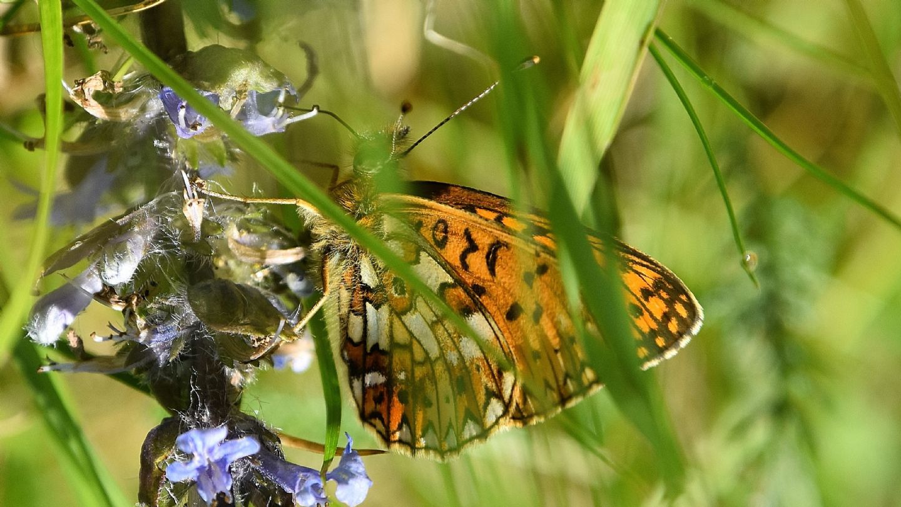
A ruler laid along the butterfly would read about 3.1 cm.
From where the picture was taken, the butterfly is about 6.5 cm away.
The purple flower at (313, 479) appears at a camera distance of 4.7 cm.
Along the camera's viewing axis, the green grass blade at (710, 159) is 5.0 cm out.
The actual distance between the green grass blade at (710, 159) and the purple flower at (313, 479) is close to 2.5 cm.
